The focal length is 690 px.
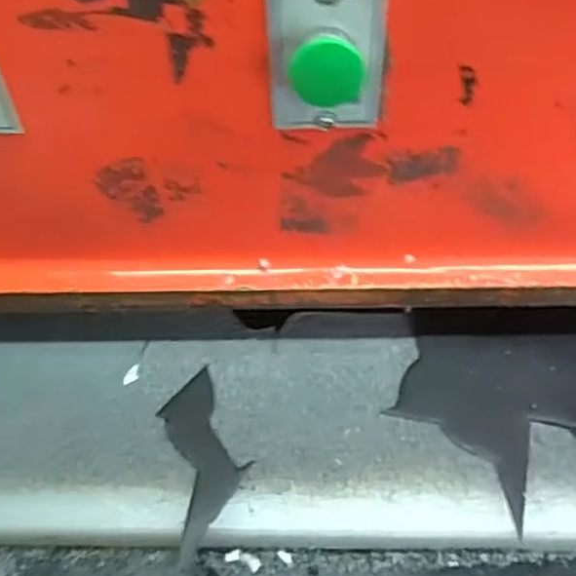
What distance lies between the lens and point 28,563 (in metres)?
0.482

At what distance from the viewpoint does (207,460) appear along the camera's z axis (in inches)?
19.18

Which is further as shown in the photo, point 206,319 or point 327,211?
point 206,319

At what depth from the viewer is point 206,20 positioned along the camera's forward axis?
35.9 cm

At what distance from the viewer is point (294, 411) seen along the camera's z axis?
1.662 ft

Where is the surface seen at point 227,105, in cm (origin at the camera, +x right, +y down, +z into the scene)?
(-3.5, -10.6, 39.9)

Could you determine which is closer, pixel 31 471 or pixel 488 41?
pixel 488 41

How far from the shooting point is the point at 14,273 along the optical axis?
21.59 inches

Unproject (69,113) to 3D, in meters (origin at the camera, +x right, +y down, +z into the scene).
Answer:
(-0.130, -0.104, 0.409)

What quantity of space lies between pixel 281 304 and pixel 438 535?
191 millimetres

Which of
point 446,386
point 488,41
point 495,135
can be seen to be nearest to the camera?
point 488,41

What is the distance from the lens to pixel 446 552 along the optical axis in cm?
47.4

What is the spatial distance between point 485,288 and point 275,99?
0.210 meters

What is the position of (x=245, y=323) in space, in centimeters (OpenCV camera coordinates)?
(-3.5, 2.8, 55.7)

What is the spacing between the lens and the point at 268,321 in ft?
1.835

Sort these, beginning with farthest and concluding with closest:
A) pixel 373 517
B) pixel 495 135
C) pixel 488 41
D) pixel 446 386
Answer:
pixel 446 386, pixel 373 517, pixel 495 135, pixel 488 41

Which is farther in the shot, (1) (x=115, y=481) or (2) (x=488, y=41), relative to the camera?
(1) (x=115, y=481)

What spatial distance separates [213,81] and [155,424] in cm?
25.4

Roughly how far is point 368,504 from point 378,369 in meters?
0.106

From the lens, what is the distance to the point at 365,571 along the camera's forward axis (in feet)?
1.547

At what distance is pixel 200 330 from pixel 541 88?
1.012 ft

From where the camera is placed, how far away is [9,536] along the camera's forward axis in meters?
0.469

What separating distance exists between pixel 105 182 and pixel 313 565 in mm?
293
